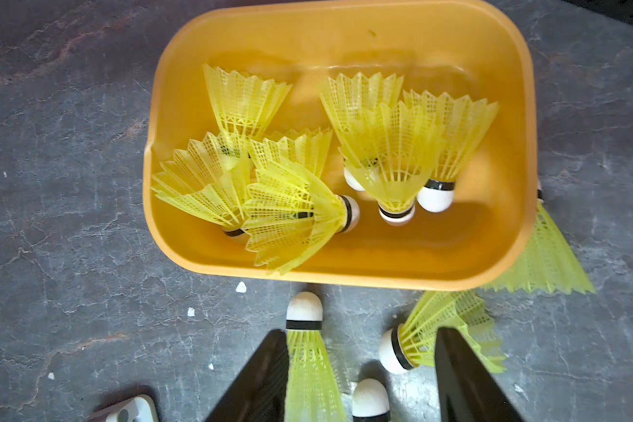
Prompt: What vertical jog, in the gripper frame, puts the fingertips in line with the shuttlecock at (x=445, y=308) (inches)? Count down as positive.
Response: 2.9

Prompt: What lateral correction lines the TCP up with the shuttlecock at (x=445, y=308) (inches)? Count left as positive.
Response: -2.0

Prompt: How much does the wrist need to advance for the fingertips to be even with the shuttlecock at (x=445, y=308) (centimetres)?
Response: 7.8

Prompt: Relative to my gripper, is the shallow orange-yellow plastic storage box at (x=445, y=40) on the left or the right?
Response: right

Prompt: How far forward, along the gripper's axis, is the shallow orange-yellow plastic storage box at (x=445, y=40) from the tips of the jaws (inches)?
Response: 7.1

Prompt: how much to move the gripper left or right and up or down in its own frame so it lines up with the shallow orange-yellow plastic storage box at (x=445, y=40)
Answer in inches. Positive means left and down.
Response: [-2.3, -2.3]

